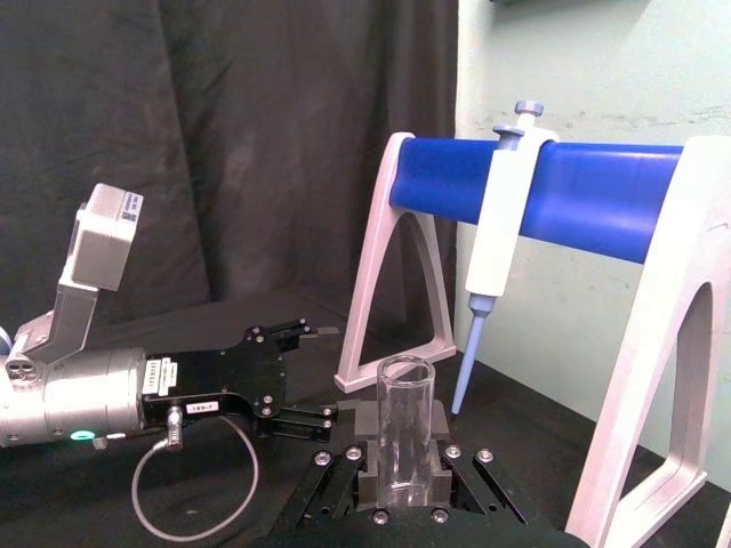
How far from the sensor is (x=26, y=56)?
529mm

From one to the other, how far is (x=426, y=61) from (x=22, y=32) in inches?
22.64

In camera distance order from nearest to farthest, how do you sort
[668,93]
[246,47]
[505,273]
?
[505,273], [668,93], [246,47]

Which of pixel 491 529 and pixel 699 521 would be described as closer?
pixel 491 529

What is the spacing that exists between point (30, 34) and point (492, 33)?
0.675m

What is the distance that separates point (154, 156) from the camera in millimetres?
635

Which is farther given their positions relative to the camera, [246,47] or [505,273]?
[246,47]

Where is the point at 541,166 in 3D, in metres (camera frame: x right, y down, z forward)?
(0.125, -0.077, 0.317)

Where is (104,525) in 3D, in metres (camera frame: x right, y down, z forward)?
(-0.200, 0.193, 0.342)

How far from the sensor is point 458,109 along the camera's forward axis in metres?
0.855

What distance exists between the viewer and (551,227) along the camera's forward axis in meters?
0.311

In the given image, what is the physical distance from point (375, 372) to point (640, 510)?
284 millimetres

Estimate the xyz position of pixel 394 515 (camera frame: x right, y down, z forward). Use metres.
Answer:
(0.007, 0.054, 0.100)

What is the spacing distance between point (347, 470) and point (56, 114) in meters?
0.630

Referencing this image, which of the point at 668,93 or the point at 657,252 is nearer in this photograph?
the point at 657,252

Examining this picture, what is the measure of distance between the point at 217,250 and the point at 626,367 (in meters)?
0.624

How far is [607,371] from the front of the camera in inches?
29.53

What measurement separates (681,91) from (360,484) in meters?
0.673

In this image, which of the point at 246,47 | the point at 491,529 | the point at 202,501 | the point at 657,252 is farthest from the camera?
the point at 246,47

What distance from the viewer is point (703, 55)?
550 mm

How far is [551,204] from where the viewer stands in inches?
12.25

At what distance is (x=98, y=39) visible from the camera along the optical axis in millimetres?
559

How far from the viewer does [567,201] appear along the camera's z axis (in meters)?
0.302
